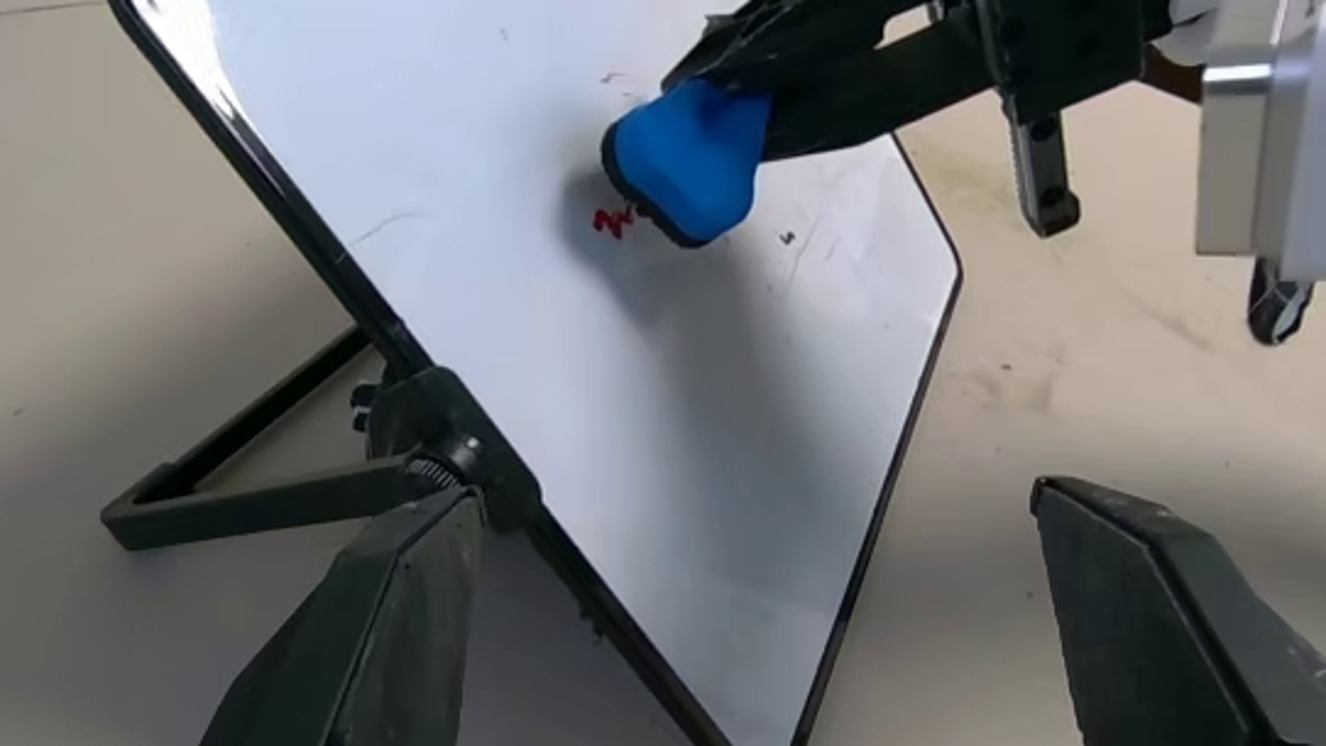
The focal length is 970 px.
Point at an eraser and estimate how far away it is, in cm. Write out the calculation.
Pixel: (688, 160)
Endpoints: (664, 233), (697, 80)
Size in the image = sqrt((697 - 664)**2 + (233 - 80)**2) = 157 px
Actual size ~ 2.0 cm
Depth = focal length * actual size / size in the image = 970 * 2.0 / 157 = 12.4 cm
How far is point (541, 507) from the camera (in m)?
0.102
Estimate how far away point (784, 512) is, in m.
0.142
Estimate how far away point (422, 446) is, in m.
0.096
